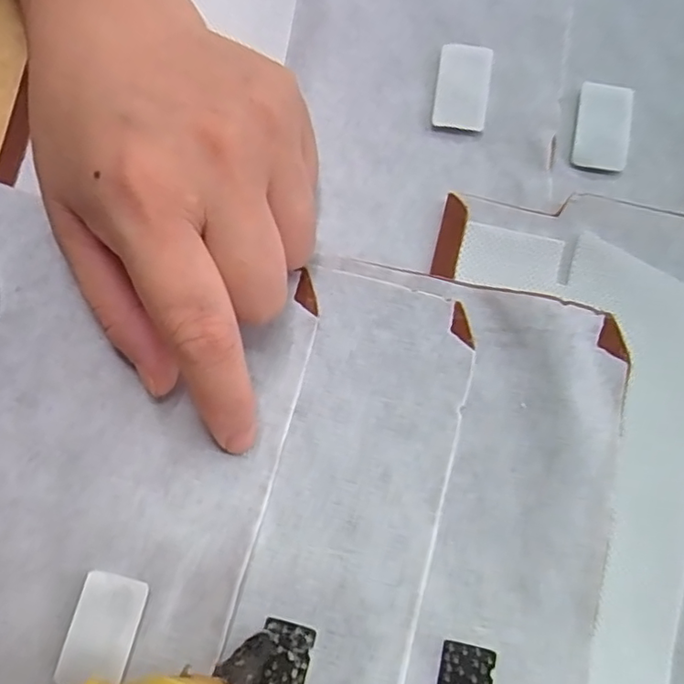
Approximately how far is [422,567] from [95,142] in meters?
0.156

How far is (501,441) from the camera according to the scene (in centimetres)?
19.2

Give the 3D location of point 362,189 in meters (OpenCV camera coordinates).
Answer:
(0.007, -0.055, 0.210)

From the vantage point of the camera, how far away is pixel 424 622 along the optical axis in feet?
0.597

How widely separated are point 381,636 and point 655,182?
182mm

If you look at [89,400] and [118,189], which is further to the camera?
[89,400]

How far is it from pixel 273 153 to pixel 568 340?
11.1 cm

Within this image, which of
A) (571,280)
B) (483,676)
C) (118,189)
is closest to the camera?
(118,189)

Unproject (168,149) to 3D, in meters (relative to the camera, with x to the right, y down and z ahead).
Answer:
(-0.045, -0.050, 0.152)

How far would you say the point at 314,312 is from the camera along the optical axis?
199mm

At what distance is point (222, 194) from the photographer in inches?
6.27

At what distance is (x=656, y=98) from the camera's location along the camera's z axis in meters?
0.219

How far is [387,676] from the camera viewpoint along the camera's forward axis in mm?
177

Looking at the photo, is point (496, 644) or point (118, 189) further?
point (496, 644)

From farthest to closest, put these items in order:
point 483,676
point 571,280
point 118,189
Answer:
1. point 571,280
2. point 483,676
3. point 118,189

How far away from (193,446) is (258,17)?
0.170 m

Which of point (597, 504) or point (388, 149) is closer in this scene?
point (597, 504)

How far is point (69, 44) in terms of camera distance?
17.0 cm

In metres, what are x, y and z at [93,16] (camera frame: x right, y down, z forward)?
(-0.074, -0.097, 0.173)

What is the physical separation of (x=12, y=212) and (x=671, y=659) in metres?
0.261

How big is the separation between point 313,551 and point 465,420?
6.5 centimetres

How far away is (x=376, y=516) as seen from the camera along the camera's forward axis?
0.618ft

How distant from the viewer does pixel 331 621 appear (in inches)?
7.13
